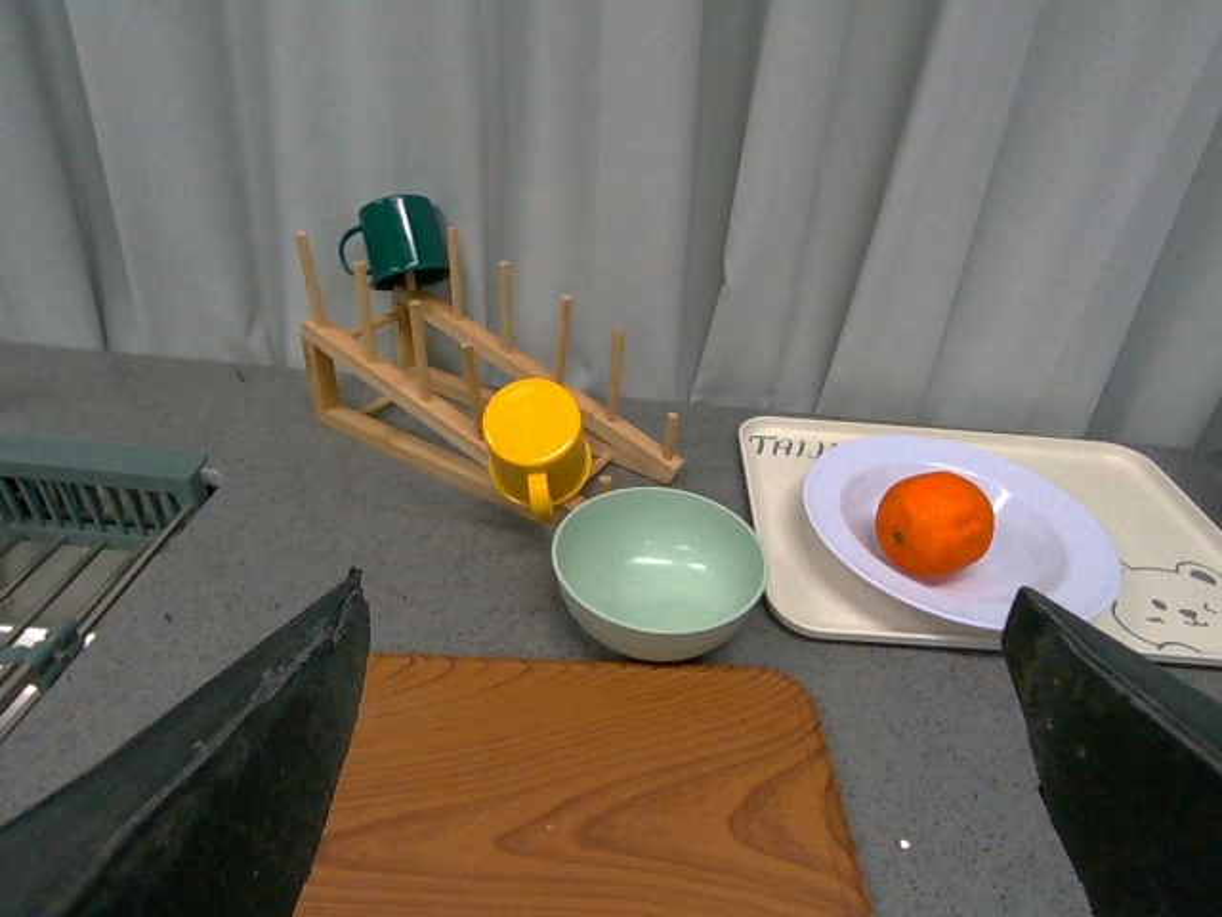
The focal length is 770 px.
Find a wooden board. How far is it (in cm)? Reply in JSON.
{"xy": [510, 784], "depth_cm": 39.1}
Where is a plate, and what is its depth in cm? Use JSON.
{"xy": [1051, 545], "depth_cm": 58.9}
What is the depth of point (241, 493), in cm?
61.0
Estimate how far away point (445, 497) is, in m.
0.616
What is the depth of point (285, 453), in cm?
65.9
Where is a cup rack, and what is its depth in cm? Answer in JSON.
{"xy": [325, 339], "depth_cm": 63.3}
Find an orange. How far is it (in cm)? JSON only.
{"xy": [936, 520], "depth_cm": 51.2}
